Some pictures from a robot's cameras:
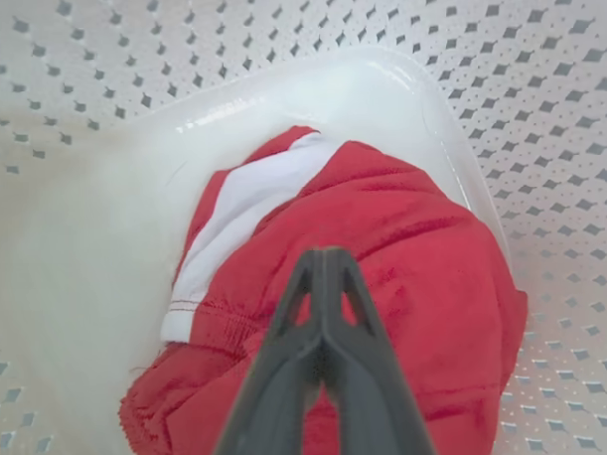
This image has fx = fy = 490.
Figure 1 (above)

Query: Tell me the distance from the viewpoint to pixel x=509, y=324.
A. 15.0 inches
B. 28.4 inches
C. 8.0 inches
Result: C.
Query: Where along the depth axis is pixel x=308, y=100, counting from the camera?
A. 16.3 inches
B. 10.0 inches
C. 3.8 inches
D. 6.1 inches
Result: B.
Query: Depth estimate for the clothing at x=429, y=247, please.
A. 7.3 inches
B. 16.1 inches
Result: A.
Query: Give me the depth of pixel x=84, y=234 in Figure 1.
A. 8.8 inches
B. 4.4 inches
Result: A.
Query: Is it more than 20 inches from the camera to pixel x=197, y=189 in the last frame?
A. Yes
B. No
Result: B.
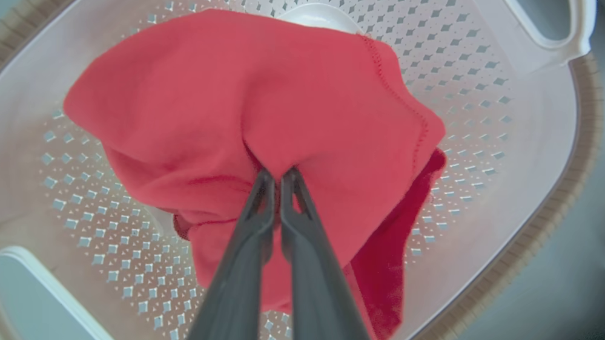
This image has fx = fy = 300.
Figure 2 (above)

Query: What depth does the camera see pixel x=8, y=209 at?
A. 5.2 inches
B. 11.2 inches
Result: A.
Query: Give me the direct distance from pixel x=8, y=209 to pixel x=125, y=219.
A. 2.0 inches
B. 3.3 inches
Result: B.
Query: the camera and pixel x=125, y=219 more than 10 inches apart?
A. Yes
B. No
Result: B.
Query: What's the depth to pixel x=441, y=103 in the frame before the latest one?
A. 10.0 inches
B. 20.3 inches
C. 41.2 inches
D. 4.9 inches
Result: A.
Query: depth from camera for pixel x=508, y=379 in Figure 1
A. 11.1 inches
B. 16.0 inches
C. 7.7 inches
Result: C.
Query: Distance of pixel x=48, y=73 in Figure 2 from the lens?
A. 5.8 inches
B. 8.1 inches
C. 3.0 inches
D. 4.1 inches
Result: A.
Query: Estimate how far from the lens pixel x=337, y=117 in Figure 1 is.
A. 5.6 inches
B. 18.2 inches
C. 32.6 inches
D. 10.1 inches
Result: D.
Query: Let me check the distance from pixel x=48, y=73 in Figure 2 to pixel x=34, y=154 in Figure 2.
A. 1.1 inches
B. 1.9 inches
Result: B.
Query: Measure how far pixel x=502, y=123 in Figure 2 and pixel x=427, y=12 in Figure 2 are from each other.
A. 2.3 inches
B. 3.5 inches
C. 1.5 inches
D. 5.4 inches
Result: B.
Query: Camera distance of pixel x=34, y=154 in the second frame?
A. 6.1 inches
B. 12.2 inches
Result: A.
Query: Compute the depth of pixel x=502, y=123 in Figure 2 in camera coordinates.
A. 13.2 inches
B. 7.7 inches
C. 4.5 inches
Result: B.
